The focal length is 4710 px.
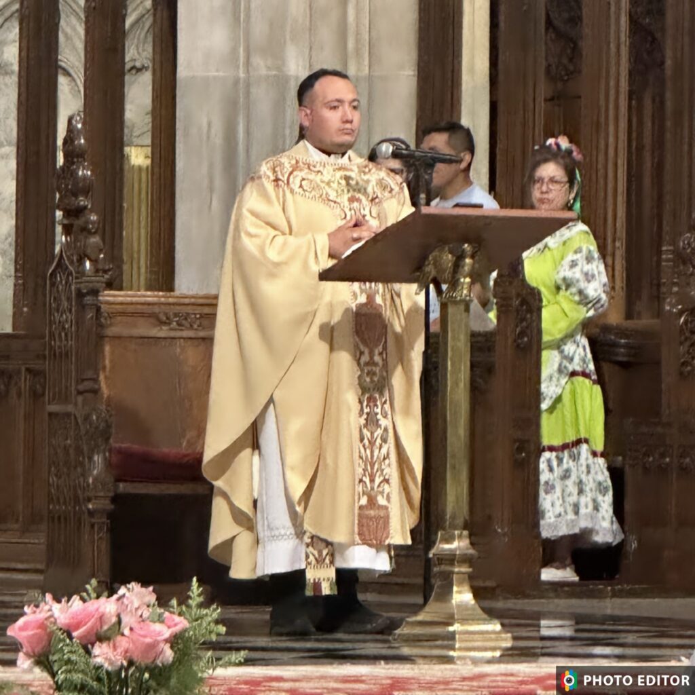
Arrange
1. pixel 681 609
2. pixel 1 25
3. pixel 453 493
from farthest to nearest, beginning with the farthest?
pixel 1 25 > pixel 681 609 > pixel 453 493

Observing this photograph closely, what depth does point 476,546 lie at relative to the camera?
63.7 ft

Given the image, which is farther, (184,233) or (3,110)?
(3,110)

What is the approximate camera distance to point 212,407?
51.9 ft

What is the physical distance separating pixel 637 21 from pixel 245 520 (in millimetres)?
9028

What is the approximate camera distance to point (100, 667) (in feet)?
29.0

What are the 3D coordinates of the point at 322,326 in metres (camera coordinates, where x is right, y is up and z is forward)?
(-0.08, 0.07, 15.77)

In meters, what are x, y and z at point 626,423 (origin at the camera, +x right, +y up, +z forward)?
(1.21, -0.33, 20.50)

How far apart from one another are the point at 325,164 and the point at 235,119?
646 cm

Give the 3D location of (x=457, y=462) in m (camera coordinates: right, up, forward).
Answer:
(0.33, -0.35, 14.21)

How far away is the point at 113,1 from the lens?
24.0 m

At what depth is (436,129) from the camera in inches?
792

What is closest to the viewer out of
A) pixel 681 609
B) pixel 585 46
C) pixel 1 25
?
pixel 681 609

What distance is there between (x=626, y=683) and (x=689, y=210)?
35.3 feet

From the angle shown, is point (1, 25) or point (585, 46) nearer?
point (585, 46)

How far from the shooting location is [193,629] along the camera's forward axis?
9.08 metres

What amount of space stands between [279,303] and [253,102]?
6.78 m

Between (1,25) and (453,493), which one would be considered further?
(1,25)

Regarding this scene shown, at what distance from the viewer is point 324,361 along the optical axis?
15.7 metres

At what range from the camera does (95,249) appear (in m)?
19.3

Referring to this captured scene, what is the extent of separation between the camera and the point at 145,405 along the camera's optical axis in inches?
771

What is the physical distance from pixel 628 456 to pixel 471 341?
88 cm

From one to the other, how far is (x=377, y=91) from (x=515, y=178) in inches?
33.8
